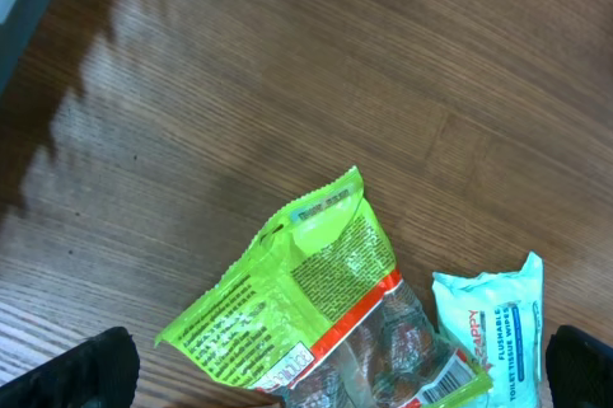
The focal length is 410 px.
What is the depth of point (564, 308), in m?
0.306
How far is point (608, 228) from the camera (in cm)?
31.3
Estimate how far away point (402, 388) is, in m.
0.247
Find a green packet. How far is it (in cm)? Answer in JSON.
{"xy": [308, 331], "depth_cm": 22.4}
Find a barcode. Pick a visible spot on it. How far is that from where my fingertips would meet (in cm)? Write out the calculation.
Where the fingertips would meet: pixel (340, 350), depth ≈ 9.5 cm
Barcode: pixel (458, 375), depth ≈ 25.5 cm
Ahead = object depth - fingertip depth = 25.5 - 9.5 = 16.0 cm
Right of the fingertips ≈ 7.1 cm
Down from the fingertips ≈ 7.3 cm
Straight-line distance = √(ahead² + right² + down²) = √(16.0² + 7.1² + 7.3²) = 19.0 cm
